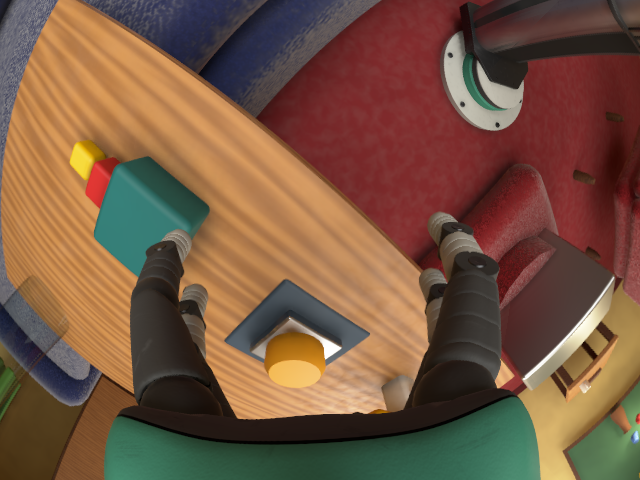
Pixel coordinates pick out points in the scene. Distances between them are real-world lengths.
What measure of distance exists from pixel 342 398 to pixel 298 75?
38.44 inches

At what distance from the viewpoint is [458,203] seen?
39.65 inches

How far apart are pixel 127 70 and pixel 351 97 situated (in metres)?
0.804

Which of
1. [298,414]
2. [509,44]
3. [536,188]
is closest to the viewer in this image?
[298,414]

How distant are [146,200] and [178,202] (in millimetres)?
30

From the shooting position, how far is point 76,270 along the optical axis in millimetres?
253

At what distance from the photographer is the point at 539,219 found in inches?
32.84

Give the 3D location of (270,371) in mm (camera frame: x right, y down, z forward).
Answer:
(-58, 154, 258)

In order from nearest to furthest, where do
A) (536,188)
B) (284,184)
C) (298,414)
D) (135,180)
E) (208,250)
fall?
(135,180)
(284,184)
(208,250)
(298,414)
(536,188)

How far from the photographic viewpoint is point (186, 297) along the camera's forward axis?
0.125 metres

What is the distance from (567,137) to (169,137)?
1.832 meters

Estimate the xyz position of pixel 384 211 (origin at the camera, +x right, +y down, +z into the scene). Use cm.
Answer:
(27.0, -12.0, 100.8)

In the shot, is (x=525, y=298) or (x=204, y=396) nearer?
(x=204, y=396)

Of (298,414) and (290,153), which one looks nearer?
(290,153)

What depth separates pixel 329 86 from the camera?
0.787 meters

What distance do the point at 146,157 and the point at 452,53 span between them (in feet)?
3.581

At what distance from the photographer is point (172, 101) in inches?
7.20

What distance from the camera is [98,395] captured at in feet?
4.352

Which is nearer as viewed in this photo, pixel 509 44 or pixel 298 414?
pixel 298 414

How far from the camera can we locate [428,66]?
750 millimetres

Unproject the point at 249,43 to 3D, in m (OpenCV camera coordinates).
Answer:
(-0.128, -0.356, 0.335)

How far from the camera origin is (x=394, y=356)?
1.135 feet

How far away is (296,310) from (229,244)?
0.366 ft
